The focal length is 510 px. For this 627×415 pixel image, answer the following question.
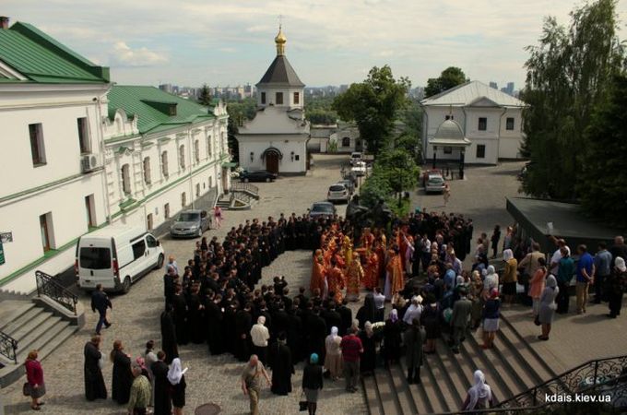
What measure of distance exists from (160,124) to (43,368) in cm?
1742

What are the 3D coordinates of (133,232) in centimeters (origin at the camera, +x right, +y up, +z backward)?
(-639, -90, -1817)

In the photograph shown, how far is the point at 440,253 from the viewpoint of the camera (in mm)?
17422

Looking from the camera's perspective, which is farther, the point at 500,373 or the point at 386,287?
the point at 386,287

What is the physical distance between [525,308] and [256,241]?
9850 millimetres

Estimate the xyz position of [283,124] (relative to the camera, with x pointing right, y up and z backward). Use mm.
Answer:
(-2935, 8174, -50188)

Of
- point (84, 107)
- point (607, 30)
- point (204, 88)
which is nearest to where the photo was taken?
point (84, 107)

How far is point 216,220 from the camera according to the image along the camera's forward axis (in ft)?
97.6

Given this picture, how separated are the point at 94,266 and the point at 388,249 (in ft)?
32.1

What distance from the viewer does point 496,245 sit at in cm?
2050

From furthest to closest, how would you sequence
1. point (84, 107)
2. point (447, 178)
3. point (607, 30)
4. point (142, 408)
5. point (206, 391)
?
1. point (447, 178)
2. point (607, 30)
3. point (84, 107)
4. point (206, 391)
5. point (142, 408)

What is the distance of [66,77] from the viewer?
18.2 meters

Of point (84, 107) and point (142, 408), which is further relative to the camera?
point (84, 107)

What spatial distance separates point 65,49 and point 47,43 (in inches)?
25.8

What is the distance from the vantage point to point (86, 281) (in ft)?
55.4

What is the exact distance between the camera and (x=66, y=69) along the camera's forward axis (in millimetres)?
19359

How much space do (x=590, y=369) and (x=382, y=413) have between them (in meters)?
4.09

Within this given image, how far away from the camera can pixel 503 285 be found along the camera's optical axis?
533 inches

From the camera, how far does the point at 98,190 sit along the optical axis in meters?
20.6

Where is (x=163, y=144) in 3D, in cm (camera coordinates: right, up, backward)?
(-833, 351, -2850)

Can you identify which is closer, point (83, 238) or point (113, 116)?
point (83, 238)

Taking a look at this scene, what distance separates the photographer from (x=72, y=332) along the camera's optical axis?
14.5m

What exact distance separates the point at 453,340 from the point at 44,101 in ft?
48.7
